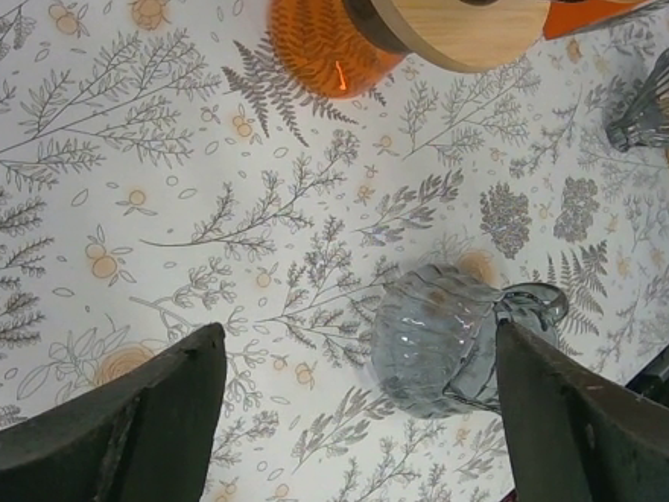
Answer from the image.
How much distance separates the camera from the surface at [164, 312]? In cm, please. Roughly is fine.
It's 35cm away.
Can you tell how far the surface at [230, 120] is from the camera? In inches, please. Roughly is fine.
That's 15in.
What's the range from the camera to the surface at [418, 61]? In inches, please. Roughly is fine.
It's roughly 17in from the lens.
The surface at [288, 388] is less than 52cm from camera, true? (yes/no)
Yes.
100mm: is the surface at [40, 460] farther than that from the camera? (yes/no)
No.
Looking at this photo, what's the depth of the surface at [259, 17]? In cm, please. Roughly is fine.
The surface at [259, 17] sits about 38cm away.
